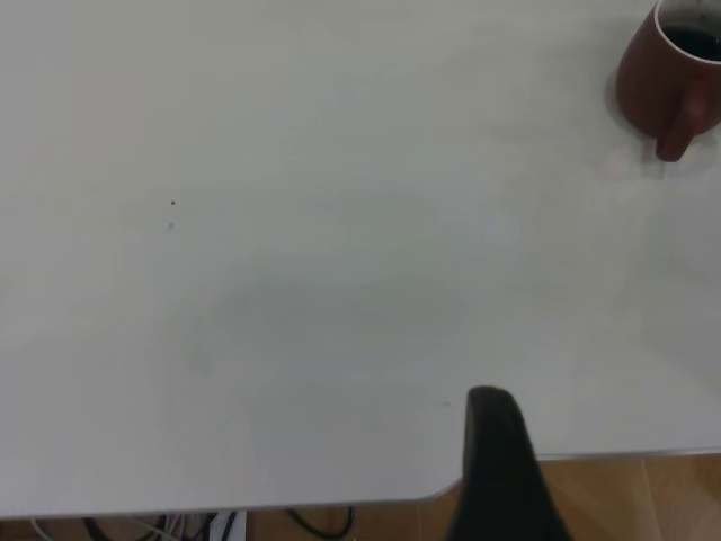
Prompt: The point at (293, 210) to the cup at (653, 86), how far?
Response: ~29.1 cm

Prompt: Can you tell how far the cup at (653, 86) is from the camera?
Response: ~52.8 cm

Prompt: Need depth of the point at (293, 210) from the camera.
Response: ~54.7 cm

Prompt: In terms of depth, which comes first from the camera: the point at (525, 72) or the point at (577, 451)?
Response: the point at (577, 451)

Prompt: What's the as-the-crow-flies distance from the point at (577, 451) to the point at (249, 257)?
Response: ~27.4 cm

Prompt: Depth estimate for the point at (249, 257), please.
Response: ~53.0 cm

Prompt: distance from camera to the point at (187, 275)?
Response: ~52.4 cm

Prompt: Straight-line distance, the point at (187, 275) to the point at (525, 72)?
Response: ~33.4 cm

